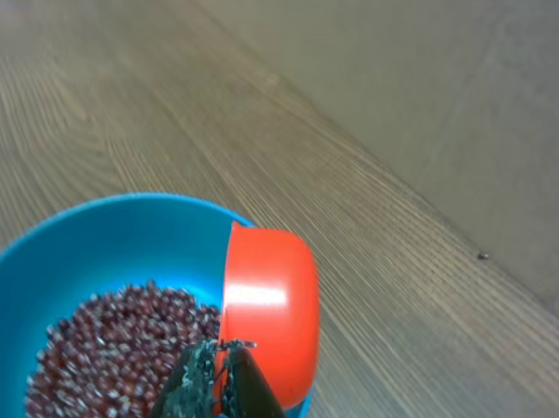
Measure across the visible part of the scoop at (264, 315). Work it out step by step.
Physical size ≈ 3.2 cm
Opposite edges: (221, 312), (319, 321)
Size in pixels = sqrt((319 - 221)^2 + (321 - 312)^2) = 98 px
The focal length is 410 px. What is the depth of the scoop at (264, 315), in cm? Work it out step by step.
Depth = focal length * physical size / size in pixels = 410 * 3.2 / 98 = 13.4 cm
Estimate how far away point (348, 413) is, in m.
0.258
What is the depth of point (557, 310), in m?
0.311
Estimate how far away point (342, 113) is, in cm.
45.9
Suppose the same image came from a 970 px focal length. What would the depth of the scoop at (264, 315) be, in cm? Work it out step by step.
Depth = focal length * physical size / size in pixels = 970 * 3.2 / 98 = 31.7 cm
